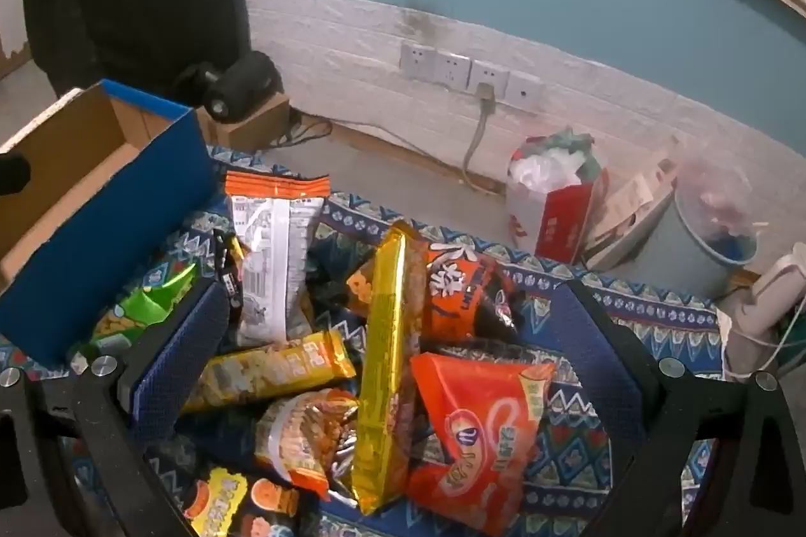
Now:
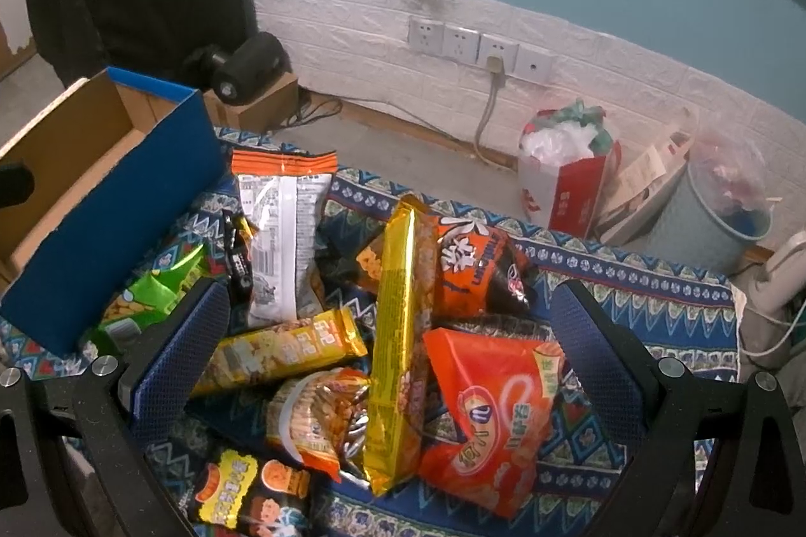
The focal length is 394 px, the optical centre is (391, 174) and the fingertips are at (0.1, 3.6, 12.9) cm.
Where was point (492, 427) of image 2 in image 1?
[479, 449]
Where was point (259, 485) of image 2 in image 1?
[249, 503]
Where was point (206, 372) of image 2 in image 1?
[197, 388]
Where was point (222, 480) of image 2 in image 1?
[212, 497]
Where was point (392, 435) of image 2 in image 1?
[380, 455]
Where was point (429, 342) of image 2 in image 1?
[416, 366]
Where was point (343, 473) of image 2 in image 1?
[331, 492]
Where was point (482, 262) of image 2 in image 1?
[470, 287]
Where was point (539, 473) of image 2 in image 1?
[525, 494]
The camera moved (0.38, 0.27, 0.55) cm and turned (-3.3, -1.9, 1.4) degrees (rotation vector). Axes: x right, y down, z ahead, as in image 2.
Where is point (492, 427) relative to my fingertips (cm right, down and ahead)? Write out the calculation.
Same point in image 1: (479, 449)
Lens distortion: too large to triangulate
Depth by eye: about 20.6 cm
Right of the camera: about 6.4 cm
Down from the camera: about 16.0 cm
Offset = (right, down, depth) - fingertips = (6.4, 16.0, 20.6) - (0.1, 3.6, 12.9) = (6.3, 12.4, 7.7) cm
Is that point where the fingertips would close? no
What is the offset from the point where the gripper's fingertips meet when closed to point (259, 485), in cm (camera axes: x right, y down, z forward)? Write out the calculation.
Same point in image 1: (249, 503)
Lens distortion: too large to triangulate
Depth by eye: about 19.0 cm
Right of the camera: about -8.8 cm
Down from the camera: about 20.7 cm
Offset = (right, down, depth) - fingertips = (-8.8, 20.7, 19.0) - (0.1, 3.6, 12.9) = (-8.9, 17.1, 6.1) cm
Is that point where the fingertips would close? no
